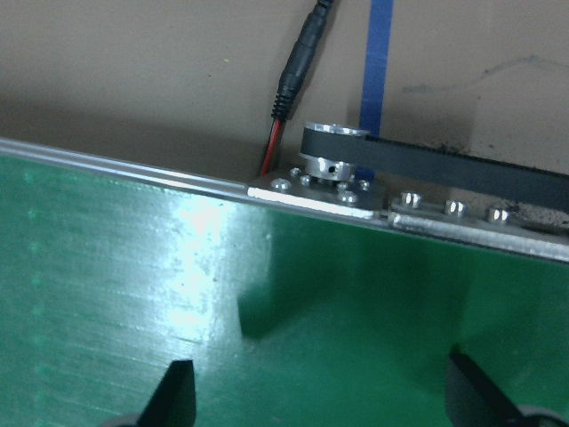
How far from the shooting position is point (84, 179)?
0.159m

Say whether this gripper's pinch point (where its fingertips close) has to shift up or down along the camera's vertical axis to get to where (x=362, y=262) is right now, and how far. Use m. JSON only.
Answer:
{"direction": "up", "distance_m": 0.042}

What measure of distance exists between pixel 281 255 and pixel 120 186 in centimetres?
6.7

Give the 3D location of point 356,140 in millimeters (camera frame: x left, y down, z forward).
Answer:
(-25, -26, 154)

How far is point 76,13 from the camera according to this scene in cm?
22.0

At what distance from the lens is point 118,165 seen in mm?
163

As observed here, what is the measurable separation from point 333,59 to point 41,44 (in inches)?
6.47

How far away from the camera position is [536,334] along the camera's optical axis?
13.3cm

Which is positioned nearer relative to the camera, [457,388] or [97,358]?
[457,388]

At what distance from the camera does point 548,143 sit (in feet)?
0.600

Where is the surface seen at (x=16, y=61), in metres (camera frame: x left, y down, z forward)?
(0.157, -0.086, 0.234)

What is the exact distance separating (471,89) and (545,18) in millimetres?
40

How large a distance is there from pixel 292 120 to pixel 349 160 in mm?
60

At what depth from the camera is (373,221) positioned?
138mm

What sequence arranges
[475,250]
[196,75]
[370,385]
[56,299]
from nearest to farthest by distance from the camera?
1. [475,250]
2. [370,385]
3. [56,299]
4. [196,75]

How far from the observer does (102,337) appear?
17.5 cm

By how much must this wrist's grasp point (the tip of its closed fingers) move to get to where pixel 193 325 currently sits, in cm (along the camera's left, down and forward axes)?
(4.9, -1.5, 0.3)

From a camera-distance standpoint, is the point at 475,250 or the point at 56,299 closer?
the point at 475,250

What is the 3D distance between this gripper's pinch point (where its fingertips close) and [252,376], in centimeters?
2.6

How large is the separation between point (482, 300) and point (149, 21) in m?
0.201

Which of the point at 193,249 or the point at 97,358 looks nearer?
the point at 193,249

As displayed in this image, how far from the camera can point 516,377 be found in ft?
0.451

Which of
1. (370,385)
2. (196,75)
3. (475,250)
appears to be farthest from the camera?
(196,75)

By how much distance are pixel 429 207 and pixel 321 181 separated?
47 millimetres

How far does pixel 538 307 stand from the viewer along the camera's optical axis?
0.130 meters

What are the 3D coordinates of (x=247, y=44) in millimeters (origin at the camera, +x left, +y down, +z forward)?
(21, -82, 203)

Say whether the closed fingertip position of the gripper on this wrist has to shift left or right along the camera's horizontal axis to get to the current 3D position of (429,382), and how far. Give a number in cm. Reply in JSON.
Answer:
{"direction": "right", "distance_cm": 3.9}
